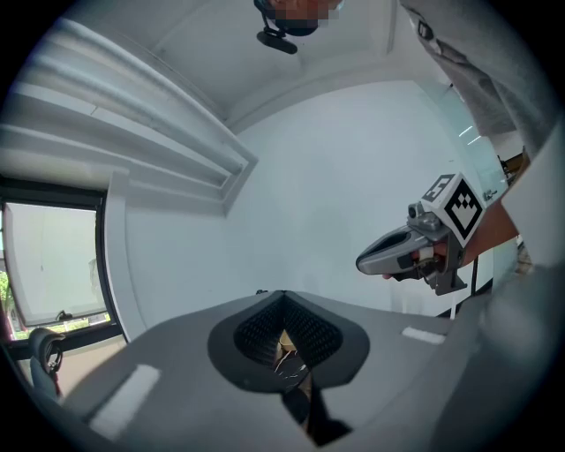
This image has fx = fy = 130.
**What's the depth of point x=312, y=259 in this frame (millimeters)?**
1047 millimeters

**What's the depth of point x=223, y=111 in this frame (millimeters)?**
1569 millimeters

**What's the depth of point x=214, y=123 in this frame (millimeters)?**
710 millimeters

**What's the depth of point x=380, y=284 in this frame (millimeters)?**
849 millimeters

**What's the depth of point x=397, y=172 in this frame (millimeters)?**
802 millimeters

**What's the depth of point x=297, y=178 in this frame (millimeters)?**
1103 millimeters

